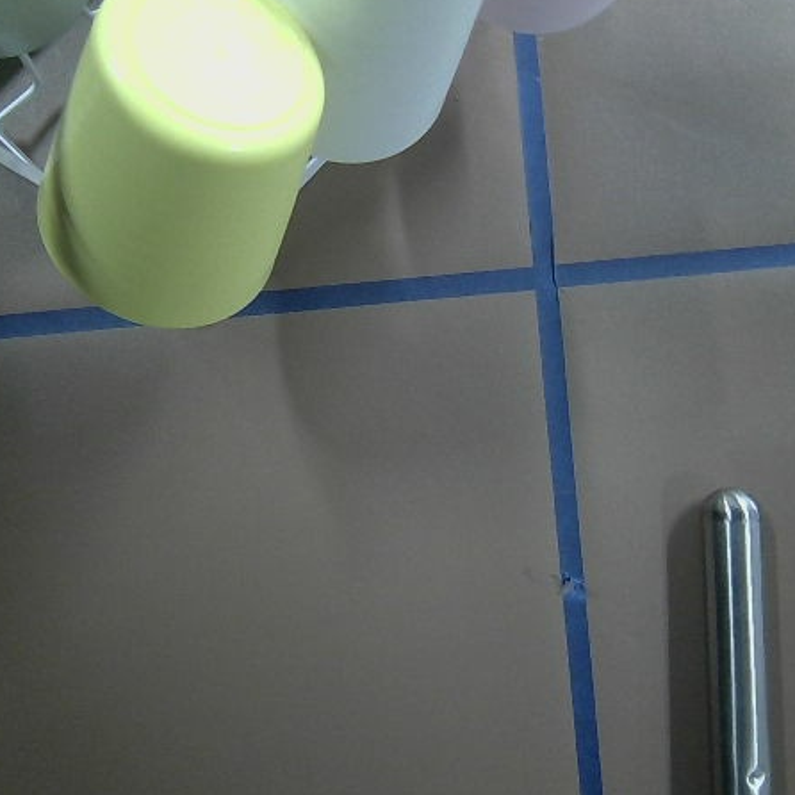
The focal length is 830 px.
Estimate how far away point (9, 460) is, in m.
0.35
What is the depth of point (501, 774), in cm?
36.0
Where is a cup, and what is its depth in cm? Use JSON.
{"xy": [191, 120], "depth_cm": 19.3}
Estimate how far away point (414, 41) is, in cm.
21.9
